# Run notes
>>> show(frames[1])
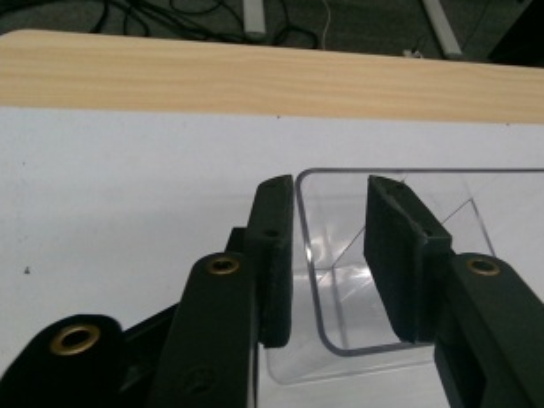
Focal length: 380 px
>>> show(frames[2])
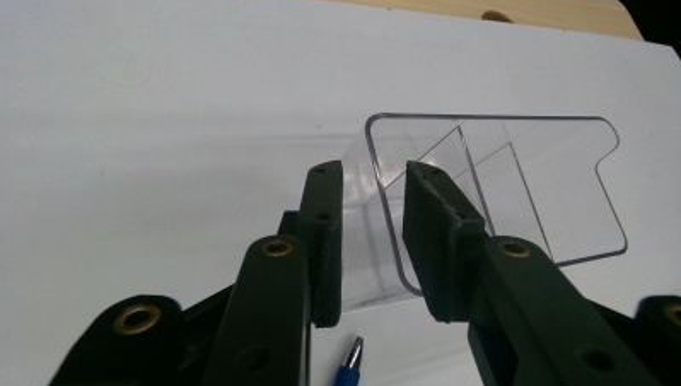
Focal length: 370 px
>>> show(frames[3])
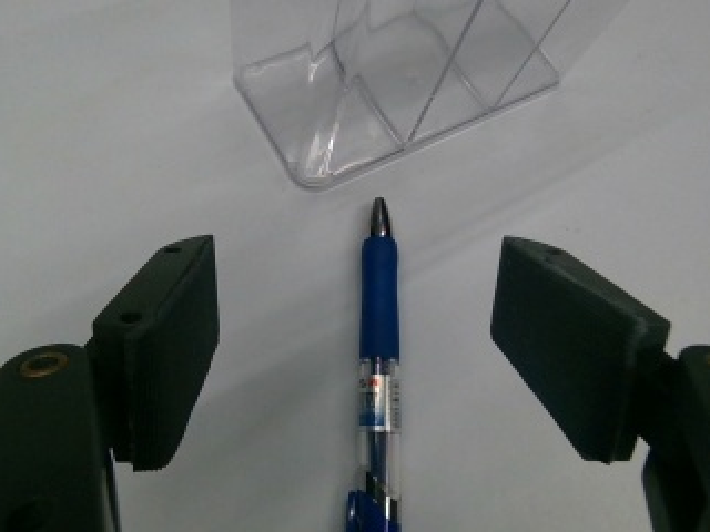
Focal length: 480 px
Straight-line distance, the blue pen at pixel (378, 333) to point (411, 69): 11.2 cm.
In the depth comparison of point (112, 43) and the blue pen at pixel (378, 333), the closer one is the blue pen at pixel (378, 333).
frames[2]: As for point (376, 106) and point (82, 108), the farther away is point (376, 106).
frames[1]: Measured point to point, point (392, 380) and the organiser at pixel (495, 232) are 12.9 cm apart.
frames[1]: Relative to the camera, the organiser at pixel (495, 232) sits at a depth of 25.3 cm.
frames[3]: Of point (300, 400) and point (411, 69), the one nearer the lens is point (300, 400).
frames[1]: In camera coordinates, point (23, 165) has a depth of 23.1 cm.
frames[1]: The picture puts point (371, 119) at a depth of 29.0 cm.
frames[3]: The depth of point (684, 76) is 21.8 cm.
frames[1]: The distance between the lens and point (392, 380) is 19.9 cm.
